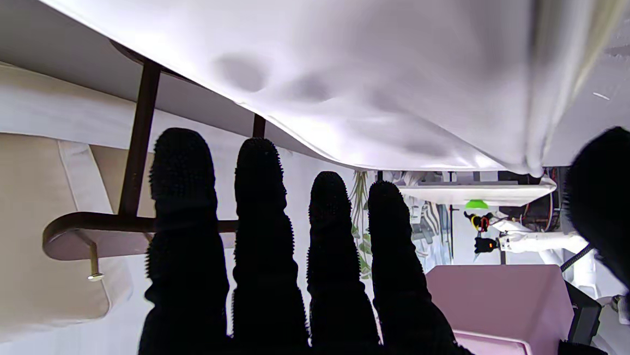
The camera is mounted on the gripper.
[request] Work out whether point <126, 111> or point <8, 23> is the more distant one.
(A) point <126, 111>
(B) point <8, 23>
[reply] A
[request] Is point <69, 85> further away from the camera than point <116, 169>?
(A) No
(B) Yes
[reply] A
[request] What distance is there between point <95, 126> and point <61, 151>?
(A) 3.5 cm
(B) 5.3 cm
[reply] B
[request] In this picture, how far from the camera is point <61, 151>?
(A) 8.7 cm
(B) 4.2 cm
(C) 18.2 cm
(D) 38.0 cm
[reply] D
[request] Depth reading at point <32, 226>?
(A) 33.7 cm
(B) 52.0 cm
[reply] A
